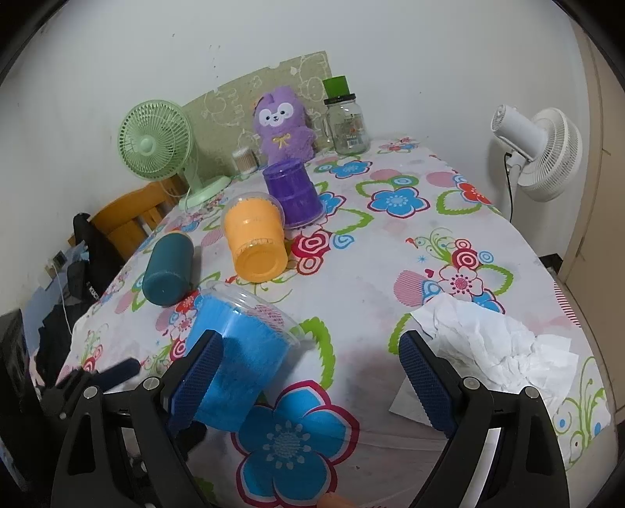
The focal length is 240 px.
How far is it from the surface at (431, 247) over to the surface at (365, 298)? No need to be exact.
9 centimeters
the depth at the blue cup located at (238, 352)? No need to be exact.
12 centimeters
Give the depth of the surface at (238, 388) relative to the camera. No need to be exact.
12 centimeters
